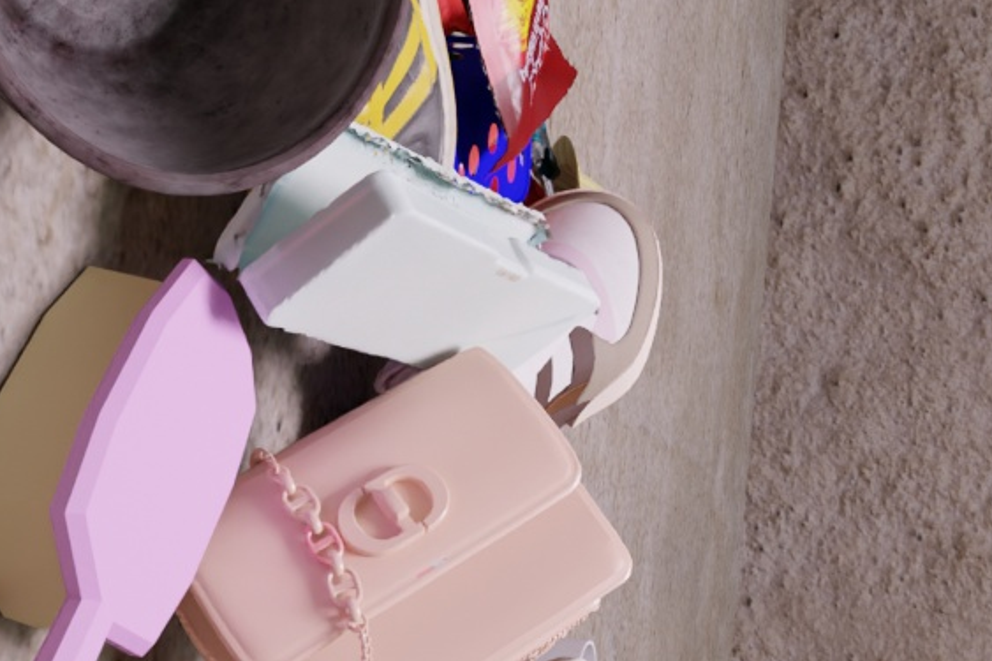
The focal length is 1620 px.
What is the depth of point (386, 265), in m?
0.582
